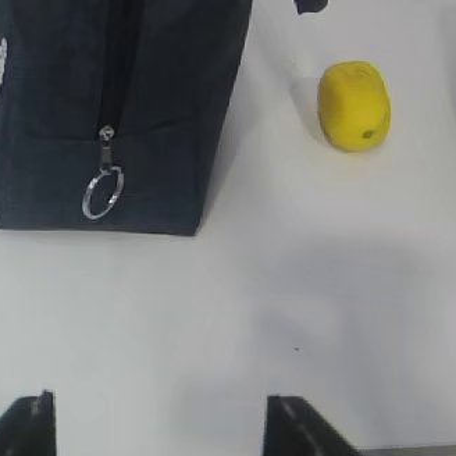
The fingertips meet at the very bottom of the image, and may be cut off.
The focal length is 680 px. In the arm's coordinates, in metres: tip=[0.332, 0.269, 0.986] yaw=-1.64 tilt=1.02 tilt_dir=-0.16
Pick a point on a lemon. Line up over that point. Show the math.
Lemon: pixel (355, 103)
Spot straight below the gripper: below the picture
Offset right in the picture: about 0.163 m
Offset up in the picture: about 0.326 m
Picture right, in the arm's axes = (cos(yaw), sin(yaw)) = (cos(-1.64), sin(-1.64)) = (-0.069, -0.998)
Picture up, in the arm's axes = (-sin(yaw), cos(yaw)) = (0.998, -0.069)
Move = offset right * picture right + offset up * picture up = 0.163 * (-0.069, -0.998) + 0.326 * (0.998, -0.069) = (0.314, -0.185) m
Target = tip + move = (0.332, 0.269) + (0.314, -0.185) = (0.646, 0.084) m
Length of the move = sqrt(0.314^2 + (-0.185)^2) = 0.364 m
Lined up before moving (within 0.02 m)? 0.364 >= 0.02, so no
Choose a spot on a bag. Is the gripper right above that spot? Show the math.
Bag: pixel (113, 81)
Spot straight below the gripper: below the picture
Offset right in the picture: about -0.008 m
Offset up in the picture: about 0.215 m
Picture right, in the arm's axes = (cos(yaw), sin(yaw)) = (cos(-1.64), sin(-1.64)) = (-0.069, -0.998)
Picture up, in the arm's axes = (-sin(yaw), cos(yaw)) = (0.998, -0.069)
Move = offset right * picture right + offset up * picture up = -0.008 * (-0.069, -0.998) + 0.215 * (0.998, -0.069) = (0.215, -0.007) m
Target = tip + move = (0.332, 0.269) + (0.215, -0.007) = (0.547, 0.262) m
Length of the move = sqrt(0.215^2 + (-0.007)^2) = 0.215 m
Lined up (within 0.02 m)? 0.215 >= 0.02, so no
